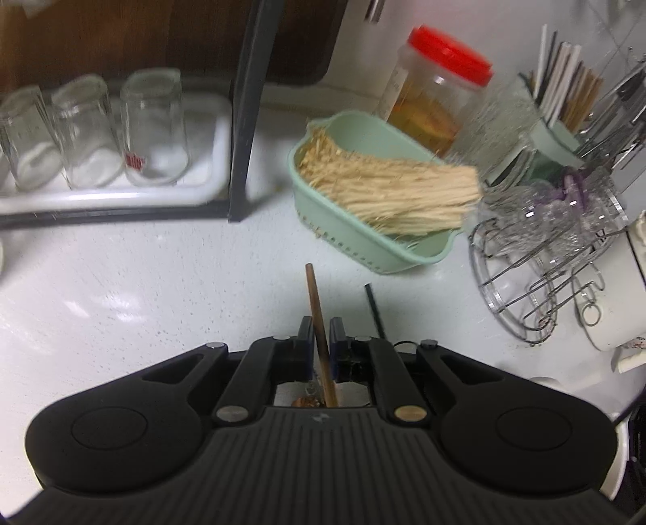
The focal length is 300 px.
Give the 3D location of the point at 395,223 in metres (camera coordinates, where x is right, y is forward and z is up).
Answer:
(0.056, 0.230, 0.024)

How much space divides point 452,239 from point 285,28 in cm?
21.0

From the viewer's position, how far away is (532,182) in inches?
10.42

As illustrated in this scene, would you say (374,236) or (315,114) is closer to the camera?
(374,236)

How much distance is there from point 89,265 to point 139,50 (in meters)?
0.172

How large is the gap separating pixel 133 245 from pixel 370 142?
23.1 cm

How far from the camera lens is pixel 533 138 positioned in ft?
0.939

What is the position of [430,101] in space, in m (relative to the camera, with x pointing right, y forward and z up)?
(0.104, 0.251, 0.146)

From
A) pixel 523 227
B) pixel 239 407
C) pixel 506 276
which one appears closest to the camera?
pixel 239 407

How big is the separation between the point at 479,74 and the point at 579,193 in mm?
161

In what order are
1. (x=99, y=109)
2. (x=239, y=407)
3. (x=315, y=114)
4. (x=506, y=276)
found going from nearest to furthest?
(x=239, y=407) → (x=99, y=109) → (x=506, y=276) → (x=315, y=114)

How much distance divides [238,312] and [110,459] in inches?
6.63

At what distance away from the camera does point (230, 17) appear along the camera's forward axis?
0.538ft

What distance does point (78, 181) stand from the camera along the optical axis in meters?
0.190

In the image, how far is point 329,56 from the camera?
0.213 metres

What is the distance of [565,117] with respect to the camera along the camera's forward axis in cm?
29.1

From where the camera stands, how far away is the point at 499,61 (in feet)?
0.949

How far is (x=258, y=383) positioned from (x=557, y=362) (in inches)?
15.09

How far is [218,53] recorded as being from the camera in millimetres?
187

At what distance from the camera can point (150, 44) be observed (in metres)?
0.164

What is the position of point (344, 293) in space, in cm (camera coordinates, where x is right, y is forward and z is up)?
(1.8, 23.8, -3.0)

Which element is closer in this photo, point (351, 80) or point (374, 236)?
point (374, 236)

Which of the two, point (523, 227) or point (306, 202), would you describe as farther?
point (523, 227)
